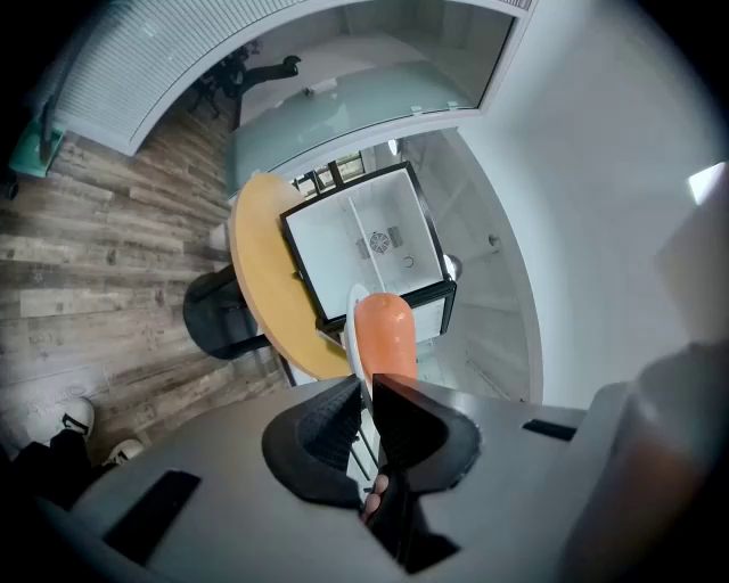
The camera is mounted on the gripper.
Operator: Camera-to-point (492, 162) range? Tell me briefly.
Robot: The estimated depth of point (492, 162) from the camera is 108.0 centimetres.
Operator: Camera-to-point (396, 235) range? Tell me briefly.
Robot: The estimated depth of point (396, 235) from the camera is 71.7 centimetres.
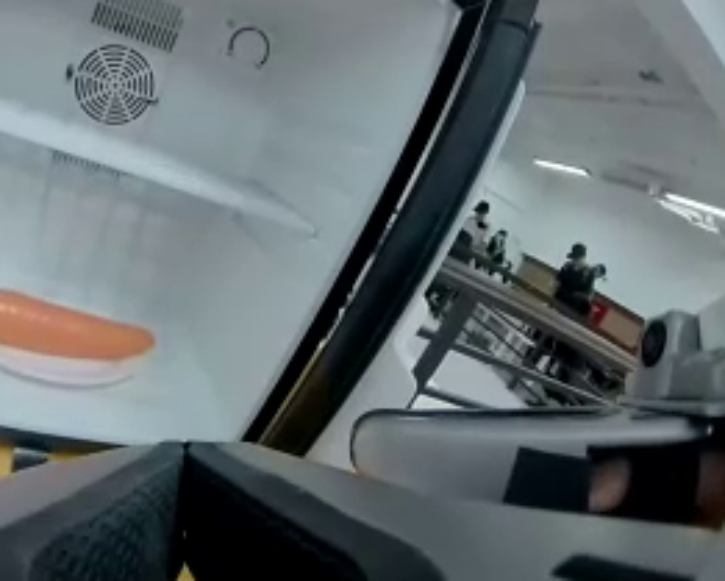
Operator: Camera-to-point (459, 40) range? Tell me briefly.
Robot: The estimated depth of point (459, 40) from the camera is 29.1 centimetres.
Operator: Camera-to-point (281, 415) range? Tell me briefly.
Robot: The estimated depth of point (281, 415) from the camera is 36.7 centimetres.
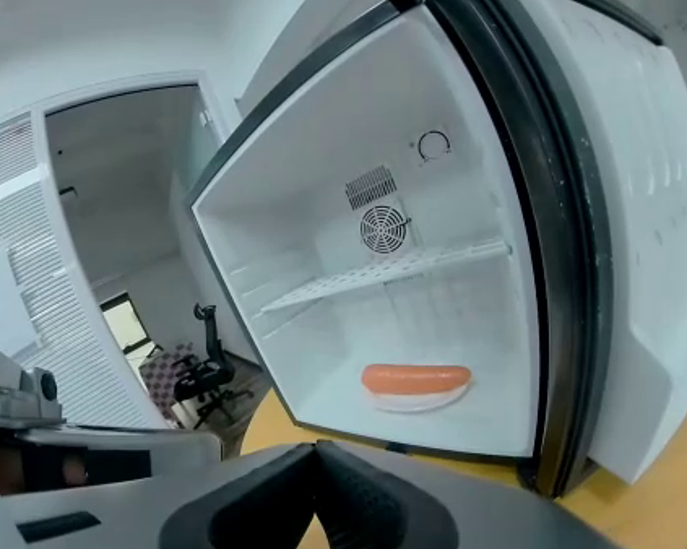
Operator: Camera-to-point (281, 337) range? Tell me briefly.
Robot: The estimated depth of point (281, 337) from the camera is 42.0 centimetres.
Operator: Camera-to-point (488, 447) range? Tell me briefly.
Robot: The estimated depth of point (488, 447) from the camera is 21.9 centimetres.
